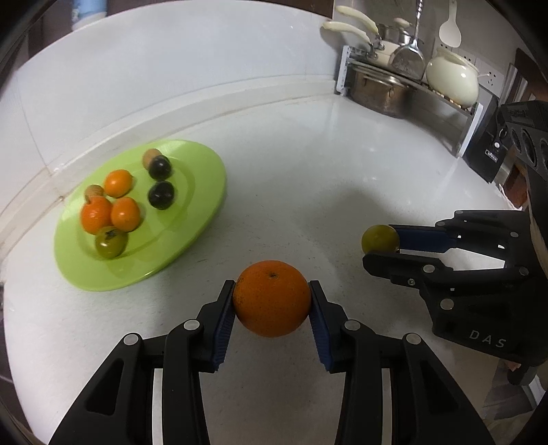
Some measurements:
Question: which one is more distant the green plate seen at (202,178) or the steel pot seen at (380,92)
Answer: steel pot

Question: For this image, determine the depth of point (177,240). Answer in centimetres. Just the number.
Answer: 15.3

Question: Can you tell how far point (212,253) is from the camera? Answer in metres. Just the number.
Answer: 0.167

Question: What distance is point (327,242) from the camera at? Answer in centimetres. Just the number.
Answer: 17.9

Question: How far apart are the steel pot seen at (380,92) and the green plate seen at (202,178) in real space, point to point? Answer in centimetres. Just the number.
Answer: 50.2

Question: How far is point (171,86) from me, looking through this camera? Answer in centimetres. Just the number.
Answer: 25.4

